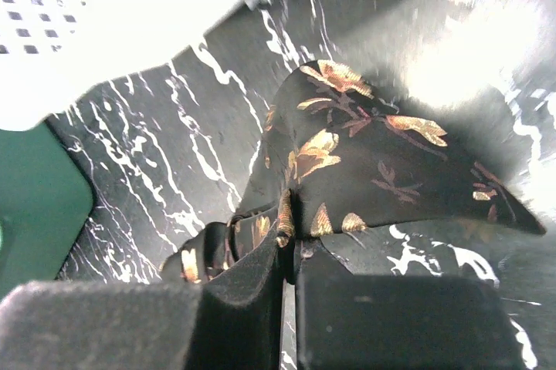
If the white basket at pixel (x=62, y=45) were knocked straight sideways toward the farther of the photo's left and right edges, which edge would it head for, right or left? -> Right.
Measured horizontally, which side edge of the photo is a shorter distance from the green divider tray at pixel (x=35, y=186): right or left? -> Left.
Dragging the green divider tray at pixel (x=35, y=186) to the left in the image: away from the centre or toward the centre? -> Away from the centre.
